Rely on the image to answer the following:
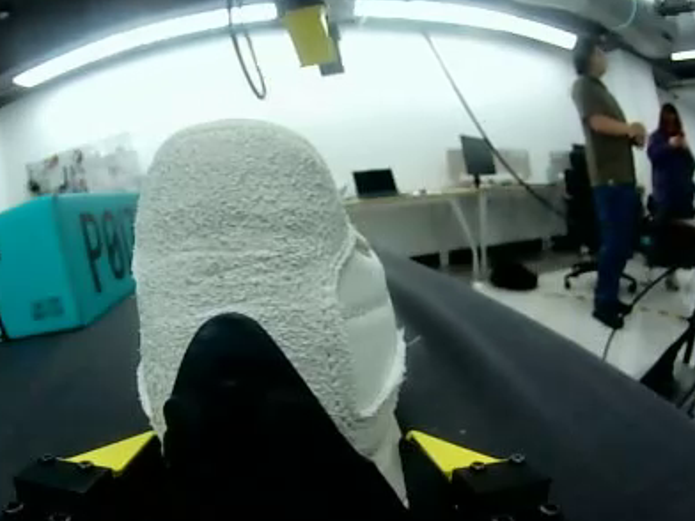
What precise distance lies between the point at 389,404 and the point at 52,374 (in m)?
0.282

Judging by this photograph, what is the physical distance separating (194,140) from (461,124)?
3.755m

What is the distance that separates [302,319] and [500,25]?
13.848ft

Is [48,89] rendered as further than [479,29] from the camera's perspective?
No

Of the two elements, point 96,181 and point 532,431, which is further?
point 96,181

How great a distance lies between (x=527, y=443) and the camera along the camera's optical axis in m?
0.127

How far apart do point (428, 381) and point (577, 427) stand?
0.274 feet

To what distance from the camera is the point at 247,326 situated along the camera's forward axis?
0.085 metres

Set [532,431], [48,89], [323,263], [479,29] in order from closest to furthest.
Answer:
[323,263] < [532,431] < [48,89] < [479,29]

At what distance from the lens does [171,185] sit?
3.63 inches

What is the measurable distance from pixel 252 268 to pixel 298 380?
30 millimetres

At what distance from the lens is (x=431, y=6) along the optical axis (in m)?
2.775

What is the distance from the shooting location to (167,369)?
0.087 metres

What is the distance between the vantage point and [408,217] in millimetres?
3433

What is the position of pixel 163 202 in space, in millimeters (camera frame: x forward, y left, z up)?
(92, 49, 17)

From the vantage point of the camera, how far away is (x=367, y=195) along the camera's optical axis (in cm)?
293.4

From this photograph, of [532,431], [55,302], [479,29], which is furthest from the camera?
[479,29]

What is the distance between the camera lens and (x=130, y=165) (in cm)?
259.9

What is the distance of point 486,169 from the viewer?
3.180 m

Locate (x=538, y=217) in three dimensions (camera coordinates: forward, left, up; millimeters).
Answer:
(3705, -2092, 512)

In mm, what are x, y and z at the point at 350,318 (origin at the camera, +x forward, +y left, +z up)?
(95, -1, -15)

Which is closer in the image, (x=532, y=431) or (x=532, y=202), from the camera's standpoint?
(x=532, y=431)

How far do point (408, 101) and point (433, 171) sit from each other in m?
0.686
